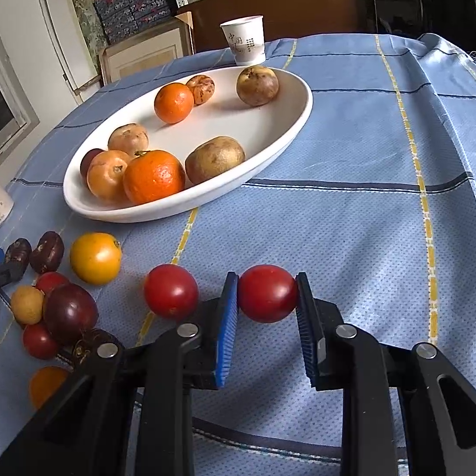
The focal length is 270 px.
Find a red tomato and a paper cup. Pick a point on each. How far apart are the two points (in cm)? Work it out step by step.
Red tomato: pixel (267, 292), depth ≈ 11.0 cm
Paper cup: pixel (243, 33), depth ≈ 36.3 cm
Offset in the image plane ≈ 32.8 cm
Depth offset = 36.3 - 11.0 = 25.3 cm
Total distance = sqrt(offset in the image plane^2 + depth offset^2) = sqrt(32.8^2 + 25.3^2) = 41.4 cm
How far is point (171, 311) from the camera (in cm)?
12.5
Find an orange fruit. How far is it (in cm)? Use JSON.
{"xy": [153, 176], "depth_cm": 16.3}
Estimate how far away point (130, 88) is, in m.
0.499
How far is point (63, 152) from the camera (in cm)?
35.5
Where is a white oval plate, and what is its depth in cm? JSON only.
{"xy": [264, 131], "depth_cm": 23.8}
